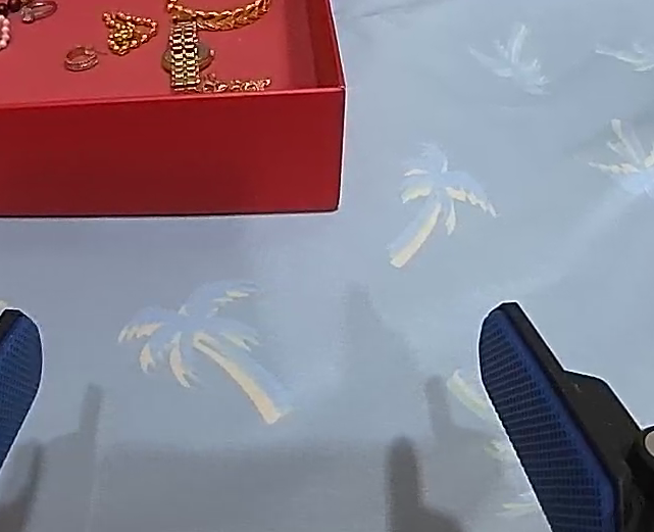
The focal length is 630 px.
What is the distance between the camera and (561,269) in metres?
0.197

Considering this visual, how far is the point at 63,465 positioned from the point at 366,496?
76 mm

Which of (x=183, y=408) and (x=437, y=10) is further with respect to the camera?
(x=437, y=10)

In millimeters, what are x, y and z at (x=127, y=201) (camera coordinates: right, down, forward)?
(-66, -20, 202)

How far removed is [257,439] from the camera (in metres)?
0.157

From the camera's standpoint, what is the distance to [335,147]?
19.2 cm

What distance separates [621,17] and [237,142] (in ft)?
0.822

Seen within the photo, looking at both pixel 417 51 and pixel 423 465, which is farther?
pixel 417 51

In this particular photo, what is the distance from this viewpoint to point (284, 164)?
0.196m

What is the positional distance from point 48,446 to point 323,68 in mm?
157

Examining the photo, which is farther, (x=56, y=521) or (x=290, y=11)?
(x=290, y=11)

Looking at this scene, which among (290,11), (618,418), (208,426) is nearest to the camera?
(618,418)

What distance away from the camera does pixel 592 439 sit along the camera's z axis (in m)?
0.082

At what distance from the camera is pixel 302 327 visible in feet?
0.595

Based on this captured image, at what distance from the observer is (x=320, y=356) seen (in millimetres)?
175

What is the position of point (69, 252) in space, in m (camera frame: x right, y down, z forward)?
(-0.084, -0.002, 0.196)

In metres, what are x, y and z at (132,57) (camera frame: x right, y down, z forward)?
(-0.091, -0.096, 0.274)

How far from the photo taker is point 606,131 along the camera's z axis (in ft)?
0.803

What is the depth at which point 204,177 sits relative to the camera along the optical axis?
0.197 meters

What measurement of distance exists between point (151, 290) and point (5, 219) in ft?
0.219

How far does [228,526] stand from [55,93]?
20.5cm

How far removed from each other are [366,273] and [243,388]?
0.054 metres

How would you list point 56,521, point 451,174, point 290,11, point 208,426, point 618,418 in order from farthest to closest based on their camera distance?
point 290,11
point 451,174
point 208,426
point 56,521
point 618,418
